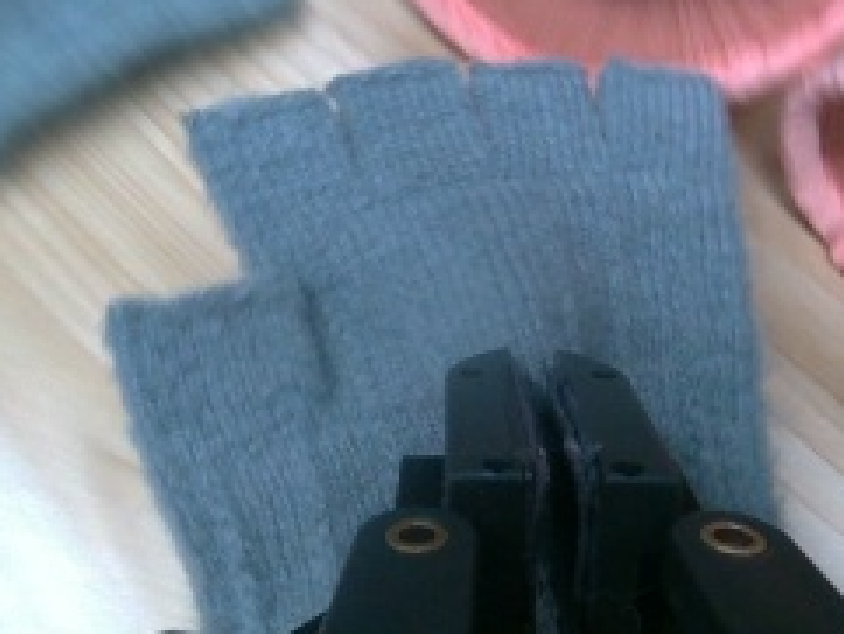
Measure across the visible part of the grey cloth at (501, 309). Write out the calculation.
Physical size ≈ 10.6 cm
Edges: (126, 405), (740, 249)
Size in the image = √((740 − 126)² + (405 − 249)²) = 634 px
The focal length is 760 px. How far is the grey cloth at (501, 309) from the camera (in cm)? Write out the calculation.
Depth = focal length × physical size / size in the image = 760 × 10.6 / 634 = 12.7 cm
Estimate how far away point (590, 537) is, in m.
0.079
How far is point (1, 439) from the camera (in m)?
0.148
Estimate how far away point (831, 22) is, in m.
0.136
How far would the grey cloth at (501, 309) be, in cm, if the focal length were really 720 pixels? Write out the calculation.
Depth = focal length × physical size / size in the image = 720 × 10.6 / 634 = 12.0 cm
